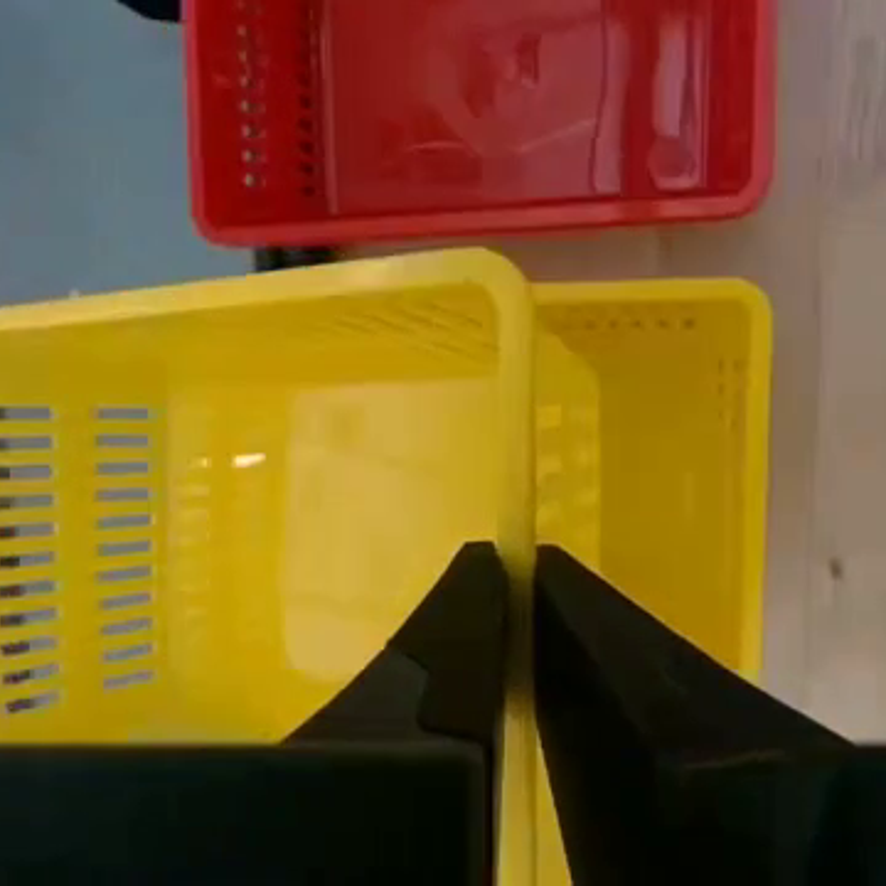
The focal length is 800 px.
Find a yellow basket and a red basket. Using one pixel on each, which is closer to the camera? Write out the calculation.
Yellow basket: at (232, 451), depth ≈ 19.3 cm
Red basket: at (407, 119), depth ≈ 25.3 cm
Comparison: 19.3 < 25.3
Closer: yellow basket
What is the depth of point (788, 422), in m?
0.234
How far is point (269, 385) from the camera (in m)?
0.184
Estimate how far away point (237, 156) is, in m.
0.230
